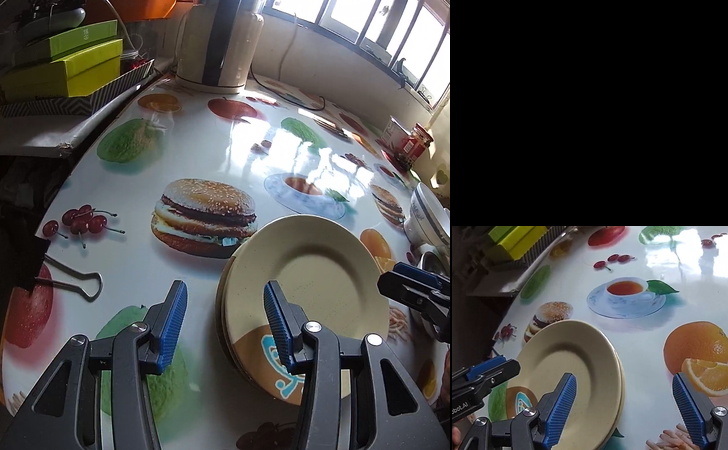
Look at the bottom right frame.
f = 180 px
How distant is the point at (x=621, y=371) from the point at (x=532, y=341)? Give it in mm. A rough figure will do.
Approximately 122 mm

Estimate the camera's range to the point at (x=532, y=341). Give it in mm. A rough figure will do.
Approximately 214 mm

what is distance of the point at (x=649, y=247) to the camera
Give it in mm. A rough figure will do.
Approximately 243 mm

What depth would a depth sensor at the camera report for the point at (x=621, y=371)? Give it in mm. A rough figure will do.
Approximately 142 mm

